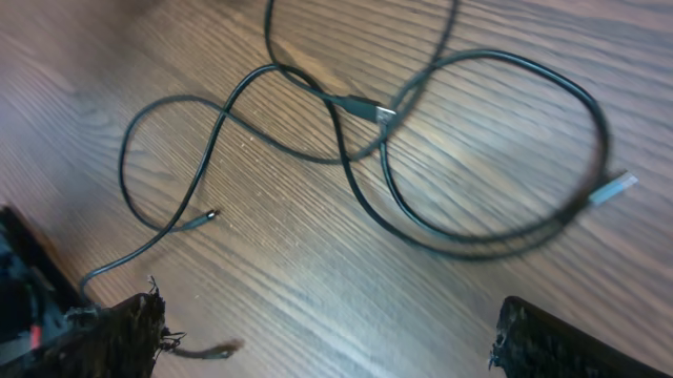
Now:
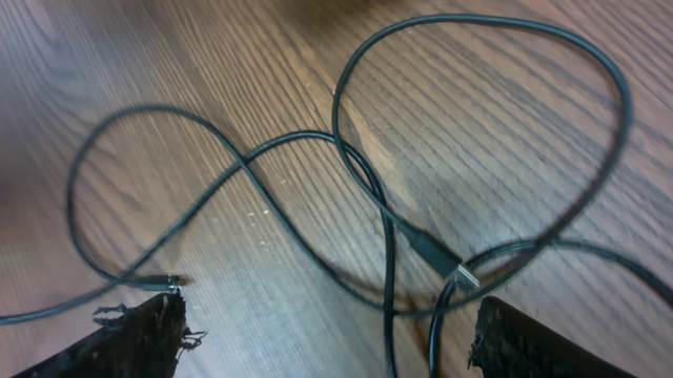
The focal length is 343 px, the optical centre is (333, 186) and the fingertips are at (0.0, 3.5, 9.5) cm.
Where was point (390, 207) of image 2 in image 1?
[326, 93]
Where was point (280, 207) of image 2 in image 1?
[259, 131]
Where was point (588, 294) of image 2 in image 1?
[475, 88]
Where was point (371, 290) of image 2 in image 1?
[335, 155]
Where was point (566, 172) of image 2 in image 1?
[432, 12]
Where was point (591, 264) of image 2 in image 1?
[469, 67]
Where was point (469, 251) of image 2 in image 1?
[388, 97]
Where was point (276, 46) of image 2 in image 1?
[216, 23]
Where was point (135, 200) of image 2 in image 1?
[166, 173]
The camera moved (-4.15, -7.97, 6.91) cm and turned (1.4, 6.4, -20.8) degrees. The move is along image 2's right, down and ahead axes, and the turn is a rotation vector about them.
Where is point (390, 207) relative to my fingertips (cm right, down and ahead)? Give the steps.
Match in image 1: (326, 93)
Lens distortion: small
With the camera's turn undone = (326, 93) rotated by (-1.4, -6.4, 20.8) degrees = (320, 98)
Shift in y = 98 - 207 = -109 px
Pixels from centre = 98 - 186 = -88 px
Depth = (focal length × move down - pixels from centre × move ahead) / shift = (343 × (-7.97) - (-88) × 6.91) / (-109) = (-2733.71 - (-608.08)) / (-109) = -2125.63 / (-109) = 19.5 cm
Right of the camera = (x - centre x) × depth / focal length = (390 - 333) × 19.5 / 343 = 3.2 cm
Down from the camera = (y - centre y) × depth / focal length = (207 - 186) × 19.5 / 343 = 1.2 cm
Offset = (right, down, depth) - fingertips = (3.2, 1.2, 19.5) - (0.0, 3.5, 9.5) = (3.2, -2.3, 10.0) cm
Between the fingers? no
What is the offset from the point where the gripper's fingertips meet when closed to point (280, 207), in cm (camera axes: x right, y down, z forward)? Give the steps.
Match in image 1: (259, 131)
Lens distortion: small
With the camera's turn undone = (259, 131) rotated by (-1.4, -6.4, 20.8) degrees = (243, 108)
Shift in y = 108 - 207 = -99 px
Pixels from centre = 108 - 186 = -78 px
Depth = (focal length × move down - pixels from centre × move ahead) / shift = (343 × (-7.97) - (-78) × 6.91) / (-99) = (-2733.71 - (-538.98)) / (-99) = -2194.73 / (-99) = 22.2 cm
Right of the camera = (x - centre x) × depth / focal length = (280 - 333) × 22.2 / 343 = -3.4 cm
Down from the camera = (y - centre y) × depth / focal length = (207 - 186) × 22.2 / 343 = 1.4 cm
Offset = (right, down, depth) - fingertips = (-3.4, 1.4, 22.2) - (0.0, 3.5, 9.5) = (-3.4, -2.1, 12.7) cm
Between the fingers? no
